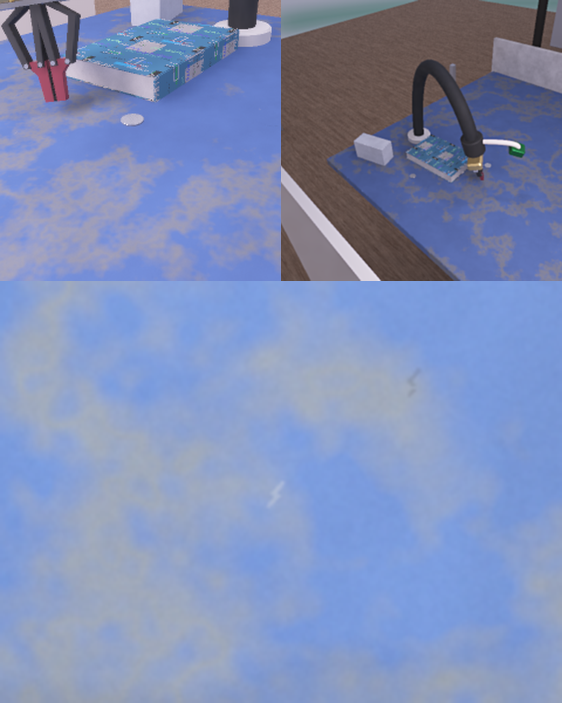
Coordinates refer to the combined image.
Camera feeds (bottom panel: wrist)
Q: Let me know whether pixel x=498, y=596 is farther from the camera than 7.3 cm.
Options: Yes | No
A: Yes
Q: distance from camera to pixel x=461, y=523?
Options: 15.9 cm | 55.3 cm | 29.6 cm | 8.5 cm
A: 15.9 cm
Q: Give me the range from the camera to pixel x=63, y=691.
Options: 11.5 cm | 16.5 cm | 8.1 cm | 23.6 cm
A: 16.5 cm
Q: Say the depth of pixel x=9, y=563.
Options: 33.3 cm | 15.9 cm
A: 15.9 cm
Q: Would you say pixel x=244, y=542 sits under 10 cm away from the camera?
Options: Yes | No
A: No
